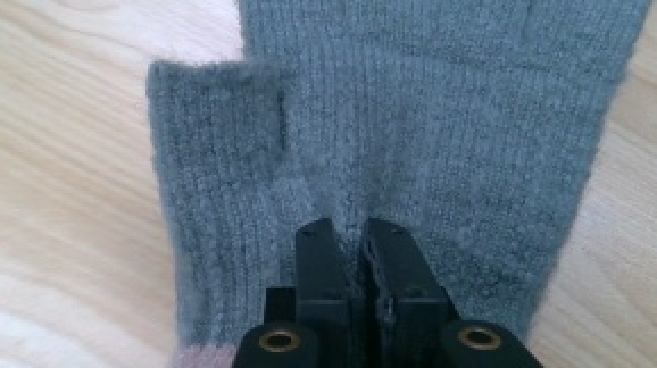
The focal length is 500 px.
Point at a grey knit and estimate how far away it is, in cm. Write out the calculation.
Position in the image: (453, 57)
Edge pixels: (247, 43), (590, 164)
Apparent size = √((590 − 247)² + (164 − 43)²) = 364 px
Actual size ≈ 11.6 cm
Distance from the camera = focal length × actual size ÷ apparent size = 500 × 11.6 ÷ 364 = 15.9 cm
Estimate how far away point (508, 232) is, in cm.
15.1
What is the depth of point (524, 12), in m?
0.164
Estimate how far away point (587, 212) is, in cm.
16.5
